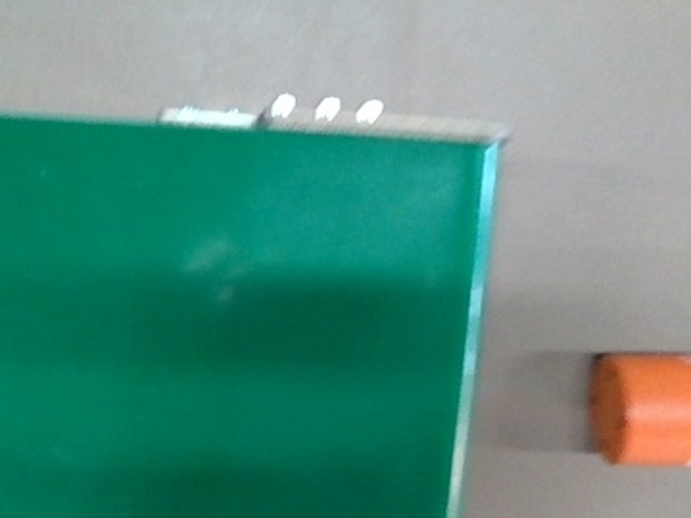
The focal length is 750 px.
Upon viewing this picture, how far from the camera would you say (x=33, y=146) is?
0.780 ft

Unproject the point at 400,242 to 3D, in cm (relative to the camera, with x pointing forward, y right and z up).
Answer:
(24.7, 1.8, 0.5)

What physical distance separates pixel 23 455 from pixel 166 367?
0.060m

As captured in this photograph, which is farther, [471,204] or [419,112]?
[419,112]

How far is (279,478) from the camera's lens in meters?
0.256

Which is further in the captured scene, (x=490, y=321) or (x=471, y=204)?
(x=490, y=321)

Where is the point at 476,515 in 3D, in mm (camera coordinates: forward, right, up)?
(335, 59, -116)

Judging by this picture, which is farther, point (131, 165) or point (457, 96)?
point (457, 96)

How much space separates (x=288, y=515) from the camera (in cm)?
25.7

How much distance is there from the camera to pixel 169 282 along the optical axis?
0.804 feet

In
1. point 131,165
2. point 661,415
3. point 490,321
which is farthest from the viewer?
point 490,321

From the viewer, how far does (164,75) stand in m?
0.306

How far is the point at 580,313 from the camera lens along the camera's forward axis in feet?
1.061

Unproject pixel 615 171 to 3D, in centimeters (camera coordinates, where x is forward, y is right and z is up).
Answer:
(31.4, 11.1, 3.6)

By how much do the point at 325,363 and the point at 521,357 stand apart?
11.2 cm

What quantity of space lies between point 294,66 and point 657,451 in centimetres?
21.0

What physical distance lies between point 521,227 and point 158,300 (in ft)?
0.512

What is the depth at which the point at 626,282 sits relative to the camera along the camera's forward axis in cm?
32.2

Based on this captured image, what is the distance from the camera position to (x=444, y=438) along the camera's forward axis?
0.258 meters

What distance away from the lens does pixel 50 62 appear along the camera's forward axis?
0.304m

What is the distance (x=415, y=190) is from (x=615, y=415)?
13.3 centimetres

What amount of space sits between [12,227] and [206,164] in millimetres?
68

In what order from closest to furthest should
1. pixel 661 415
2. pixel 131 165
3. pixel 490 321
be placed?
pixel 131 165 → pixel 661 415 → pixel 490 321
